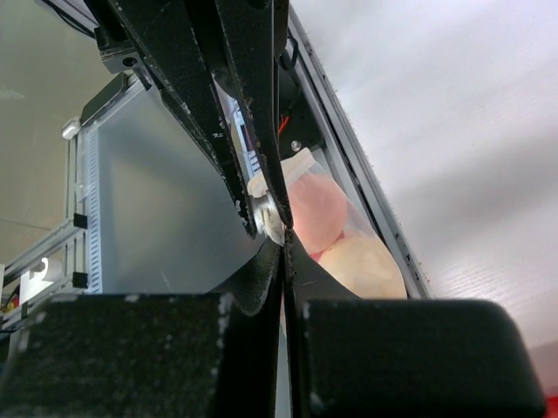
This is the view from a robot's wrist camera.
farther from lens, point (77, 72) or point (452, 94): point (77, 72)
point (188, 57) distance from viewpoint (m): 0.105
measured depth of point (87, 132) (m): 0.744
farthest of point (17, 246) and point (90, 216): point (17, 246)
estimated depth of point (108, 247) (m): 0.606
spatial distance point (17, 246) to point (77, 72) (m): 0.570
